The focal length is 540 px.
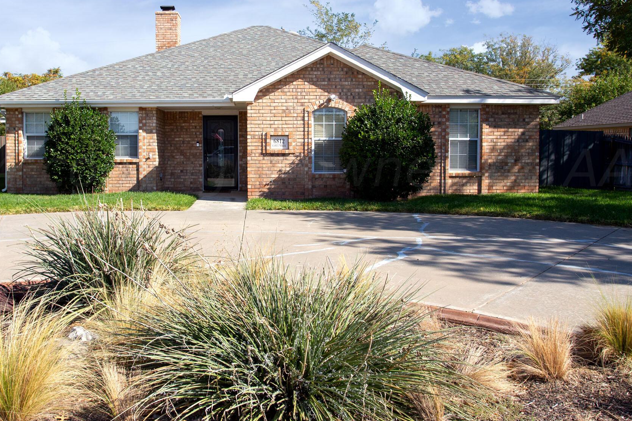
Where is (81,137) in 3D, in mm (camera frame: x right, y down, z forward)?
(-6603, -2063, 14503)

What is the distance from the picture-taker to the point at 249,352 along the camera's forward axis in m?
3.30

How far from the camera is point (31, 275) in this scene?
573 cm

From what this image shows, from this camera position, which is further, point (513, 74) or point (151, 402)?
point (513, 74)

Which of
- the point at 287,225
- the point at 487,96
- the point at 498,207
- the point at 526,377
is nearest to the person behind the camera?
the point at 526,377

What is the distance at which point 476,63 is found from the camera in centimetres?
4924

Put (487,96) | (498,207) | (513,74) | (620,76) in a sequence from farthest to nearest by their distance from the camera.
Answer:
1. (513,74)
2. (620,76)
3. (487,96)
4. (498,207)

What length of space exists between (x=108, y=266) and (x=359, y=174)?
9977 millimetres

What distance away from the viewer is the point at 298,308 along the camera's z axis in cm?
355

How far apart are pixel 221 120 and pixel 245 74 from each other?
5.54 feet

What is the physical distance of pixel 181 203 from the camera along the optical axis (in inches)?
526

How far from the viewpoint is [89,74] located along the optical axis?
17.1 metres

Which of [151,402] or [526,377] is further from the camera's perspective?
[526,377]

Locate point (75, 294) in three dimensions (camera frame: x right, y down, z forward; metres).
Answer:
(-2.18, 0.75, 4.75)

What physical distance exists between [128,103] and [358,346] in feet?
45.9

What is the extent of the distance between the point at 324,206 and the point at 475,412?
33.1 feet

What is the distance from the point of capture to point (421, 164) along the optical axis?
14183 millimetres

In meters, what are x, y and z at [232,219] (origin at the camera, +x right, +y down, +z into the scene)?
(-1.79, 0.17, 11.36)

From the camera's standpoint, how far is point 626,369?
420cm

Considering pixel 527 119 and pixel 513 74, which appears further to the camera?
pixel 513 74

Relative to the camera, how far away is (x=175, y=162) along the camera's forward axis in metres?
16.9

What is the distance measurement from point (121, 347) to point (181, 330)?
25.2 inches

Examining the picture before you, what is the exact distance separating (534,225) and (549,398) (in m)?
8.22
